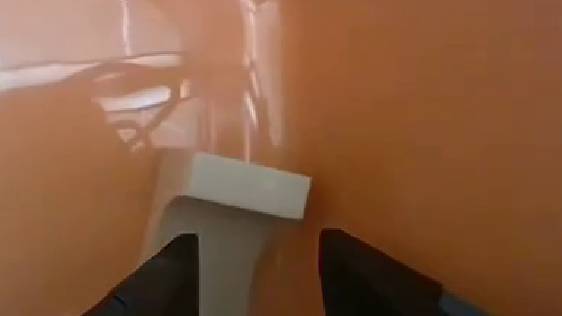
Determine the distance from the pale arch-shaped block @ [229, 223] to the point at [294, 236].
18 millimeters.
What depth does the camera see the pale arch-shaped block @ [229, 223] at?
115 millimeters.
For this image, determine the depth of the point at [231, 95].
125 millimeters.
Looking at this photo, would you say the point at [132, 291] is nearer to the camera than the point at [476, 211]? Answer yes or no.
Yes.
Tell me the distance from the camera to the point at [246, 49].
126 millimeters.
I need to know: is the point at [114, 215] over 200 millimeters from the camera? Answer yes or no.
No.
